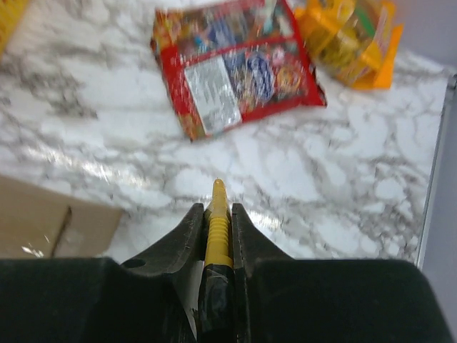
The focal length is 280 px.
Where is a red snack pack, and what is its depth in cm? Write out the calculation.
Pixel: (232, 58)
Endpoints: (164, 78), (302, 41)
Apparent size = √((302 − 164)² + (78 − 41)²) = 143 px
True size ≈ 22.1 cm
Distance from the camera = focal length × true size / apparent size = 280 × 22.1 / 143 = 43.3 cm
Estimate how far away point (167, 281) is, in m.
0.06
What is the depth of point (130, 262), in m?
0.07
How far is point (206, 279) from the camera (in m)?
0.09
